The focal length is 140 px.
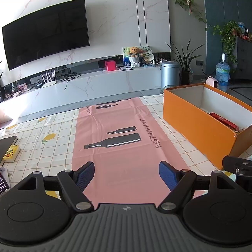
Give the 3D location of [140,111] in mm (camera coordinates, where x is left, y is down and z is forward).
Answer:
(-58, -59, 581)

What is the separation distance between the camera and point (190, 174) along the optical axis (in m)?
0.092

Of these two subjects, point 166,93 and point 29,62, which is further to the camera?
point 29,62

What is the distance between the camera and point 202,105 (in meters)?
0.564

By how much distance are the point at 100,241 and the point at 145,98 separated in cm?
68.1

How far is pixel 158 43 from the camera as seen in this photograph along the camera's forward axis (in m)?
1.842

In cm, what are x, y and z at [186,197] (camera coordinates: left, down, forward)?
(-3.4, 3.9, 6.8)

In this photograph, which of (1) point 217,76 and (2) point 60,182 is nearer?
(2) point 60,182

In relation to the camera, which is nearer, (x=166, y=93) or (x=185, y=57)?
(x=166, y=93)

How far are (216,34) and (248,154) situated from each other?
261.4cm

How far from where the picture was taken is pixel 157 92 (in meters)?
1.840

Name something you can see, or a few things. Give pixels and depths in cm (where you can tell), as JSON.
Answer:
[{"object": "grey bin", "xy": [170, 74], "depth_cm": 166.5}, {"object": "small yellow pack", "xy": [11, 153], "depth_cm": 38.7}, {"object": "dark book", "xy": [3, 145], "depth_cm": 44.1}, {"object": "dark television", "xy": [45, 35], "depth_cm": 135.2}, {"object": "pink mat", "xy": [124, 147], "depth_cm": 41.2}, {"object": "water jug", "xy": [222, 73]}]

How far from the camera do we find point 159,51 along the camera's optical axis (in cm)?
191.2

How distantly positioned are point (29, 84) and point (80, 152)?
1.962m

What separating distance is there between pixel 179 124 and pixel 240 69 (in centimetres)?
285.6

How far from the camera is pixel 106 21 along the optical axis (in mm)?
1532

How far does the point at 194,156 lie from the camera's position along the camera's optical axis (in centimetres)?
35.3

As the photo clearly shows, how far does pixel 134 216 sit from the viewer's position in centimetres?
5.4
